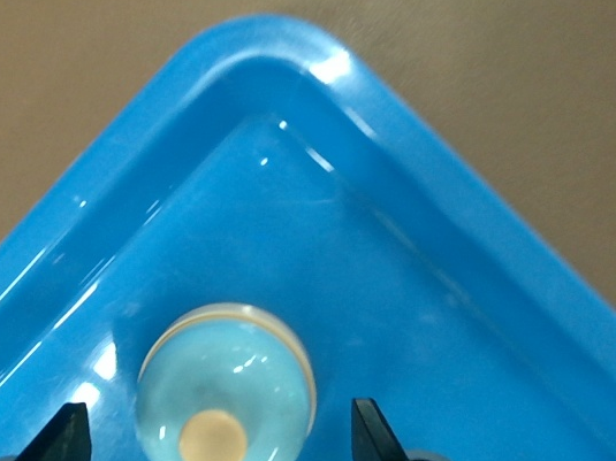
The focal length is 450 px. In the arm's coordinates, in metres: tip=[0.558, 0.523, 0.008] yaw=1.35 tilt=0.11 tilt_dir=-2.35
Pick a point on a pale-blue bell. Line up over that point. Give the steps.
Pale-blue bell: pixel (225, 401)
Going straight down, the gripper lands at: (220, 408)
Offset right in the image: about 0.006 m
Offset up in the image: about 0.015 m
Image right, in the arm's axes = (cos(yaw), sin(yaw)) = (cos(1.35), sin(1.35)) = (0.219, 0.976)
Image up, in the arm's axes = (-sin(yaw), cos(yaw)) = (-0.976, 0.219)
Move = offset right * image right + offset up * image up = 0.006 * (0.219, 0.976) + 0.015 * (-0.976, 0.219) = (-0.013, 0.009) m
New position = tip + move = (0.558, 0.523) + (-0.013, 0.009) = (0.545, 0.532) m
Length of the move = sqrt((-0.013)^2 + 0.009^2) = 0.016 m
Already lined up (within 0.02 m)? 0.016 < 0.02, so yes
